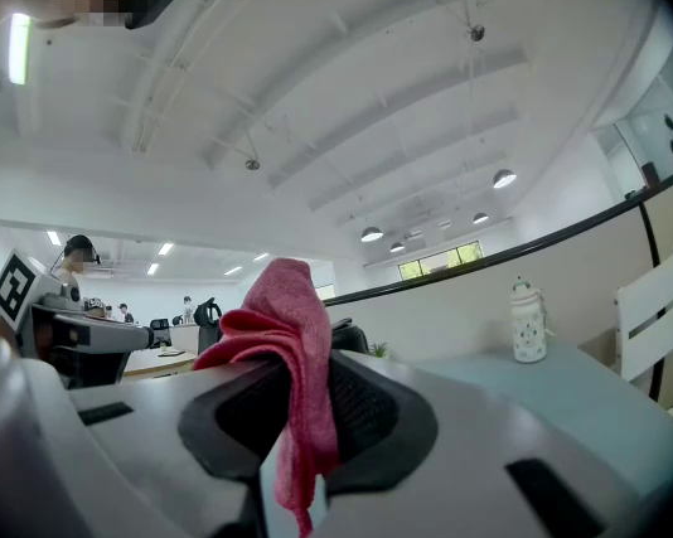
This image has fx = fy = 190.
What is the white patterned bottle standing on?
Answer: A pale blue-grey table
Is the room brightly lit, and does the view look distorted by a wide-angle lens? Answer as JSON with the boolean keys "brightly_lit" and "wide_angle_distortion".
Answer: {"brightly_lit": true, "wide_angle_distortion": true}
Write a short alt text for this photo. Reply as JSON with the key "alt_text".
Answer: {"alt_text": "Wide-angle view of a gripper holding a pink cloth in a bright white room with tables and people in the background"}
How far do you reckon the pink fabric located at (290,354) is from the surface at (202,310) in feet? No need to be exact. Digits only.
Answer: 4
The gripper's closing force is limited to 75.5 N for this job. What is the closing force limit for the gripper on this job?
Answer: The gripper's closing force is limited to 75.5 N.
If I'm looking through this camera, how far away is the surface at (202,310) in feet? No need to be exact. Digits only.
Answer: 3
